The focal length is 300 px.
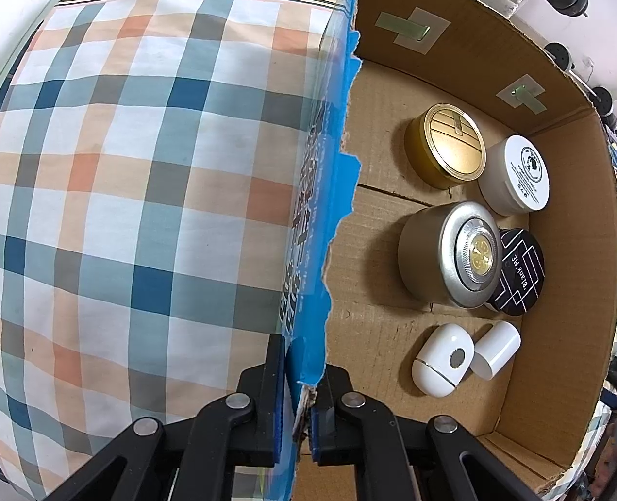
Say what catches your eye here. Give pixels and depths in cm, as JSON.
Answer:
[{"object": "cardboard box", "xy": [337, 187], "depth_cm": 8.7}, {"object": "gold tin", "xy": [449, 145], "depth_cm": 19.8}, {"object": "black jar", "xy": [519, 269], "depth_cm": 21.1}, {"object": "silver-lidded tin", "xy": [454, 255], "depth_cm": 16.7}, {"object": "small white cylinder", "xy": [495, 357], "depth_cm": 19.7}, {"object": "white capsule-shaped case", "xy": [439, 366], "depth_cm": 19.0}]

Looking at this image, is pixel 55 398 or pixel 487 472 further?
pixel 55 398

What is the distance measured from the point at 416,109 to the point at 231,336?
23.6 centimetres

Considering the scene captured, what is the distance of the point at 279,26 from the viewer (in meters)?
0.212

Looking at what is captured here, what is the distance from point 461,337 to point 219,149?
225 mm

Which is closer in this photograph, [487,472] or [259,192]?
[487,472]

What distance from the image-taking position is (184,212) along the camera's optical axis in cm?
19.1

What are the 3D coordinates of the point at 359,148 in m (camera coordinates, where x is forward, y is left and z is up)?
(0.215, -0.039, 0.077)

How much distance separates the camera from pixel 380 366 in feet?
0.681

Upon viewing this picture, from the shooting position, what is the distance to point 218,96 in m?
0.199

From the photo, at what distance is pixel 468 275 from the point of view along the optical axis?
17.0 centimetres

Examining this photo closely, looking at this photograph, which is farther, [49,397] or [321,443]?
[49,397]

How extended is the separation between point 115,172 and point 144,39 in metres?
0.132

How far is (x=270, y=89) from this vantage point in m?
0.207

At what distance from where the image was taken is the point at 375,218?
0.703 feet

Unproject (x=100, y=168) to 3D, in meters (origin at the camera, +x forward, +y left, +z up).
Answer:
(0.179, 0.155, 0.065)

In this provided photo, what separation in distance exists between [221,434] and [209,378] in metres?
0.144

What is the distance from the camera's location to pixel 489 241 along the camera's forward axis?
0.581 ft
